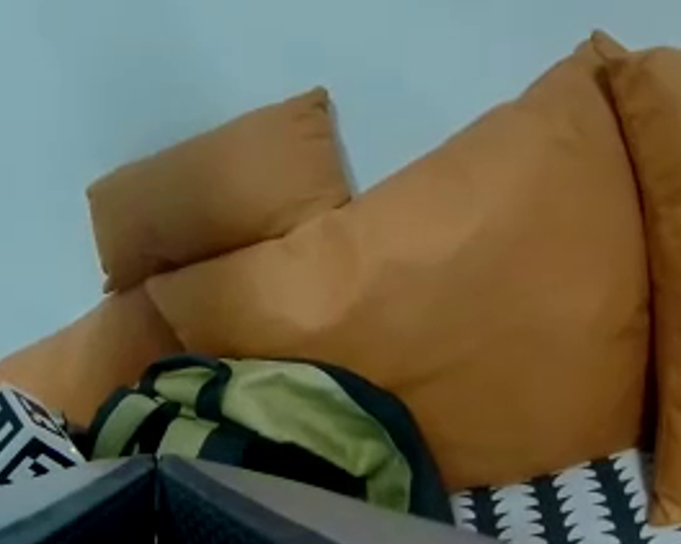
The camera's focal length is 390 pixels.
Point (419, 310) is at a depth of 337mm.
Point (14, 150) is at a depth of 479mm.
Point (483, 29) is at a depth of 467mm.
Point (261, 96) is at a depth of 488mm.
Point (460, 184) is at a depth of 353mm.
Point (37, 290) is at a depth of 569mm.
